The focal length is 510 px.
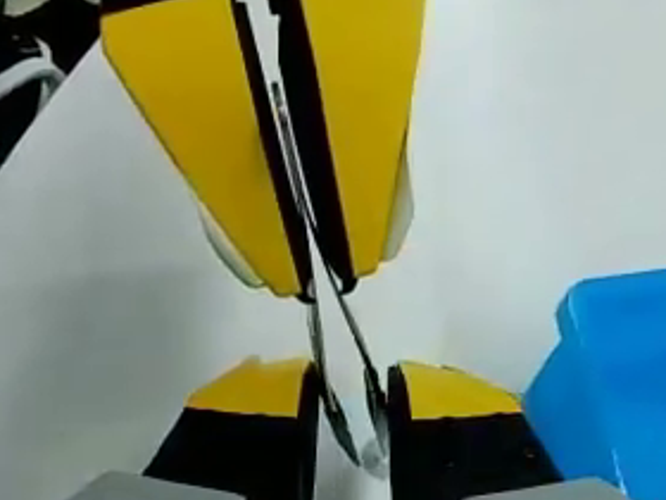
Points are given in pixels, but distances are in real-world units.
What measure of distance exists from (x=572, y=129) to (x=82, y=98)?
29.3cm

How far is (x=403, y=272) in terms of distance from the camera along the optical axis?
0.198 meters

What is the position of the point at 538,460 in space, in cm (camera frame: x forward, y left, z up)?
(7.2, -3.2, -3.6)

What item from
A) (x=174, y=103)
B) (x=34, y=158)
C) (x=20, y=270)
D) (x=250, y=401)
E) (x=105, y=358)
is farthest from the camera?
(x=34, y=158)

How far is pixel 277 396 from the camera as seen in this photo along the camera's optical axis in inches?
3.68

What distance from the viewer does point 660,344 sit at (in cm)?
15.1

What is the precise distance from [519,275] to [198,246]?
0.431 ft

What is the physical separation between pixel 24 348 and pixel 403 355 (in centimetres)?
14.1

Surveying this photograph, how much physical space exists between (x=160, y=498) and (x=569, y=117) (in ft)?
0.933

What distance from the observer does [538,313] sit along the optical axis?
7.25 inches

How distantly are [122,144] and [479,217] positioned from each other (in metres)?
0.182

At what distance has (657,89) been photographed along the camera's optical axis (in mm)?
292

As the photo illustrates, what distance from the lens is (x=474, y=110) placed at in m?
0.268

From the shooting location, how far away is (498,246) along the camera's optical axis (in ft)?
0.677

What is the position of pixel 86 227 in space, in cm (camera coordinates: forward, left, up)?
(20.7, 11.0, 0.6)

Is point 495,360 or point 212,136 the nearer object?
point 212,136

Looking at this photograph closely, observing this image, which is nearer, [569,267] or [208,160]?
[208,160]

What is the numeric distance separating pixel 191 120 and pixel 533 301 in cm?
16.1

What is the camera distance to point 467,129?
25.7 cm

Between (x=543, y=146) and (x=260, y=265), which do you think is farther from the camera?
(x=543, y=146)

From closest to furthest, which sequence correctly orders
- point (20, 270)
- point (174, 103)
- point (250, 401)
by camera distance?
point (174, 103)
point (250, 401)
point (20, 270)

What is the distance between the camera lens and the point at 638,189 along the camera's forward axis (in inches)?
8.93

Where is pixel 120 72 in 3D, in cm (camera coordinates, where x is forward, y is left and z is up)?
(6.6, 3.2, 2.4)
